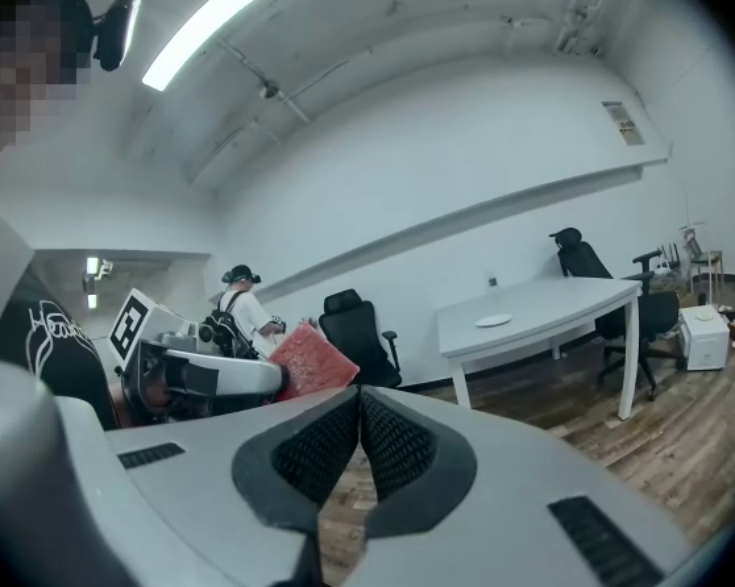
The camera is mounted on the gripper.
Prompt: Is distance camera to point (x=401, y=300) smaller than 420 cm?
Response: yes

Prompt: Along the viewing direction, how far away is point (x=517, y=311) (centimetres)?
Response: 86.5 cm

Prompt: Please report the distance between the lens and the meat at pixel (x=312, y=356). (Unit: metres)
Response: 0.143 m

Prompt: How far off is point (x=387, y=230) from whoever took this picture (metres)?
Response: 1.598 m

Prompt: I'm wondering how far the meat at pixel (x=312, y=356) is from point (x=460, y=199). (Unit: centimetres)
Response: 166.5 cm

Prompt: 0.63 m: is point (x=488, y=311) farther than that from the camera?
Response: yes

